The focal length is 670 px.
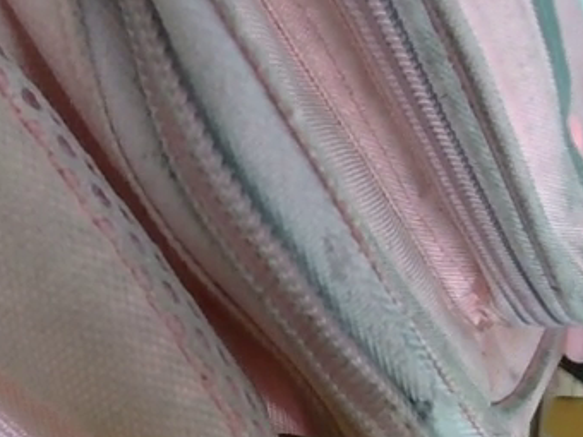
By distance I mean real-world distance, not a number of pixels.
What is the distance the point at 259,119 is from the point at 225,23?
0.011m

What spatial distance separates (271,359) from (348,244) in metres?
0.017

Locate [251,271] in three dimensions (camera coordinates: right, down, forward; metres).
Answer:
(-0.005, 0.006, 0.074)

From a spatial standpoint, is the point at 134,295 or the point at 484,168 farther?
the point at 484,168

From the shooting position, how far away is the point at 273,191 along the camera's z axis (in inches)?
2.87

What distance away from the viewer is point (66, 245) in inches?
2.54

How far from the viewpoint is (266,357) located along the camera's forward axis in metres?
0.083

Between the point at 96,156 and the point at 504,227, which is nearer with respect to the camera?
the point at 96,156

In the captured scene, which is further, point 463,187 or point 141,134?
point 463,187

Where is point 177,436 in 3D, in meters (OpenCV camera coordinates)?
(-0.011, 0.022, 0.066)

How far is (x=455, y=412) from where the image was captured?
0.091m

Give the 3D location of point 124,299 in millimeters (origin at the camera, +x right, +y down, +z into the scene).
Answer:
(-16, 8, 65)

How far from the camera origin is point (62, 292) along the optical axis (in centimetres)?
6.5

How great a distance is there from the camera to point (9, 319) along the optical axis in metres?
0.068

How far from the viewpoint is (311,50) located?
0.265 feet

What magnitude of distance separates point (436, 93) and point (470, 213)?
0.019 m

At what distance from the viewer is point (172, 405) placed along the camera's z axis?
0.066m

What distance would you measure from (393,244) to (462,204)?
1.3cm

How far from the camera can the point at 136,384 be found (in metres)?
0.066

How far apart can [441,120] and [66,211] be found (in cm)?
4.9

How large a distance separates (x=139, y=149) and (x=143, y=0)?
0.61 inches
